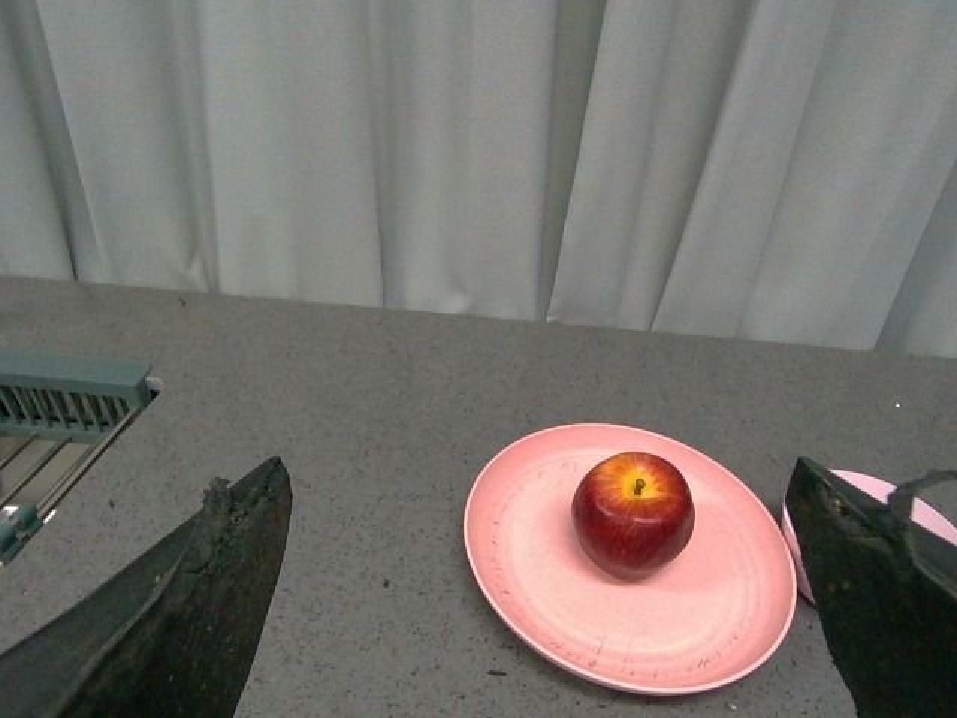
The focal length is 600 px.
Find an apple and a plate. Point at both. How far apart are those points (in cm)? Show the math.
Apple: at (633, 507), depth ≈ 37.9 cm
Plate: at (690, 628), depth ≈ 38.5 cm
Difference across the image ≈ 9.0 cm
Depth difference = 38.5 − 37.9 = 0.6 cm
Distance = √(difference across the image² + depth difference²) = √(9.0² + 0.6²) = 9.0 cm
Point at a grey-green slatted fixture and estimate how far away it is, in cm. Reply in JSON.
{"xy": [65, 403], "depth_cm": 60.7}
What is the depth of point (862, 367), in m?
0.68
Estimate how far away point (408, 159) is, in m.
0.64
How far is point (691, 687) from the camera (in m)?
0.33
